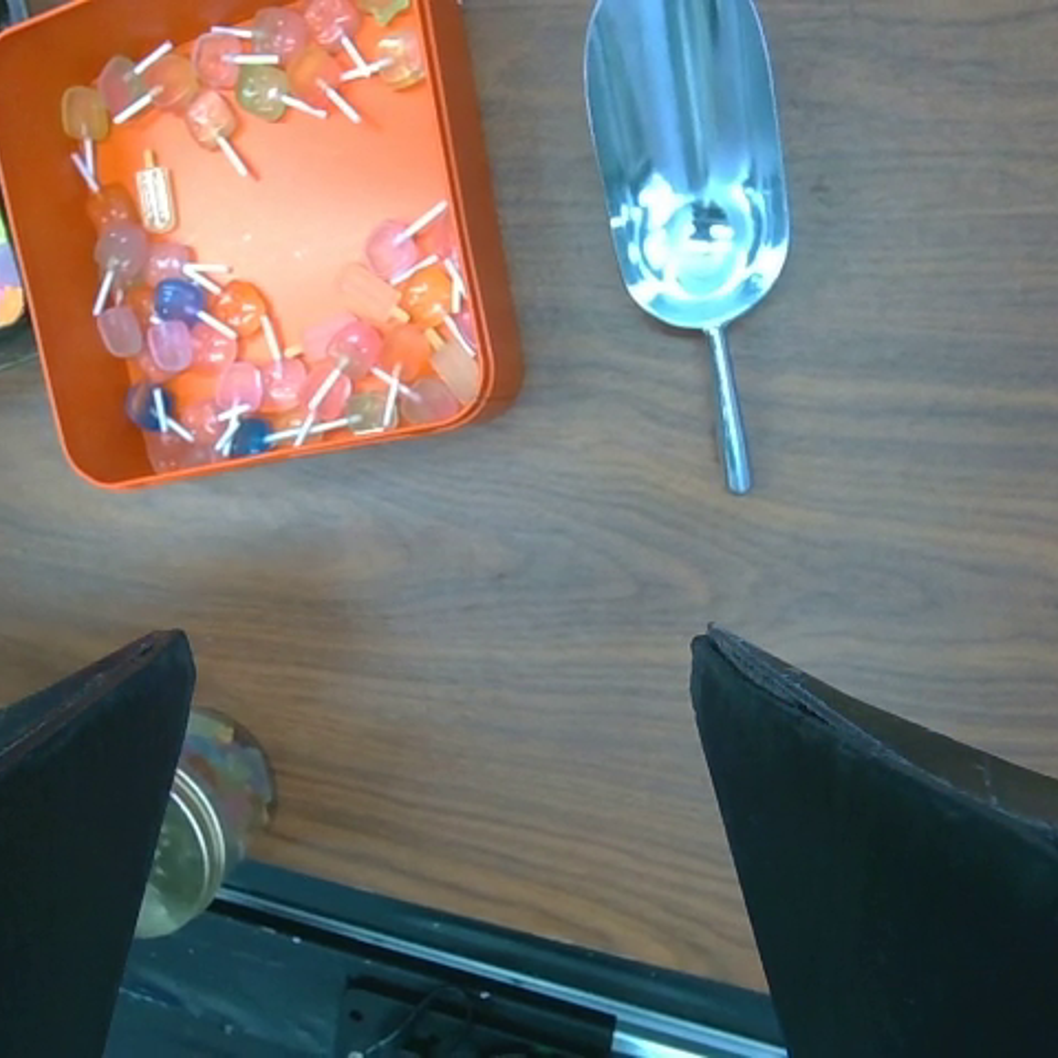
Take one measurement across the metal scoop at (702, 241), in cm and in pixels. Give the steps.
True size ≈ 5.8 cm
Opposite edges: (617, 254), (789, 229)
Size in pixels = √((789 − 617)² + (254 − 229)²) = 174 px
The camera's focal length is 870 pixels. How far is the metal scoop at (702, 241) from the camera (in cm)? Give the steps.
Depth = focal length × true size ÷ size in pixels = 870 × 5.8 ÷ 174 = 29.0 cm
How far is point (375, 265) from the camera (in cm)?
36.1
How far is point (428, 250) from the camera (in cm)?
35.3
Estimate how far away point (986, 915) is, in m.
0.071
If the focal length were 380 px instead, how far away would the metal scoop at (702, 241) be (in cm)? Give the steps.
Depth = focal length × true size ÷ size in pixels = 380 × 5.8 ÷ 174 = 12.7 cm
